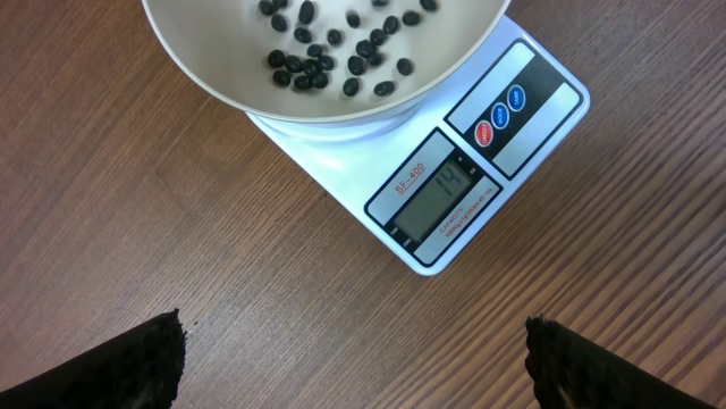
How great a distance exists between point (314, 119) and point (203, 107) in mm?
155

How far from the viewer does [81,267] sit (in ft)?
0.88

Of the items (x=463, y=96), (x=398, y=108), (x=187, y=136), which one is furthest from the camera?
(x=187, y=136)

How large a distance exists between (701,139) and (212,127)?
323 millimetres

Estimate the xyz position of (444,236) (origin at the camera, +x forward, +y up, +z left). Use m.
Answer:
(0.225, -0.019, -0.049)

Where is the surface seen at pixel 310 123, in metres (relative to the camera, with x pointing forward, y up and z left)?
(0.148, 0.033, 0.021)

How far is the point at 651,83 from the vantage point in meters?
0.23

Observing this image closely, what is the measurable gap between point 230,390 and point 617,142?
30.6 centimetres

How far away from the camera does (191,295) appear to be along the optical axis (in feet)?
0.85

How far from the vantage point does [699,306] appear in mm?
226

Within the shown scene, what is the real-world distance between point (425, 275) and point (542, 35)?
0.575 feet

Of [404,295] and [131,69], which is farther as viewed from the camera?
[131,69]

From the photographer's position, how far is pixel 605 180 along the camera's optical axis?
0.768ft

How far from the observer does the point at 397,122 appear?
0.22 meters

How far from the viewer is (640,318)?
0.23 meters

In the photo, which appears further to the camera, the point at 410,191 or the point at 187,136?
the point at 187,136

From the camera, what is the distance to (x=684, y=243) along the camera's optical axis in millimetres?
228

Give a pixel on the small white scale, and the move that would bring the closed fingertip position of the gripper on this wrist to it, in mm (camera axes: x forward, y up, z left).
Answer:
(477, 159), offset (128, 62, -70)
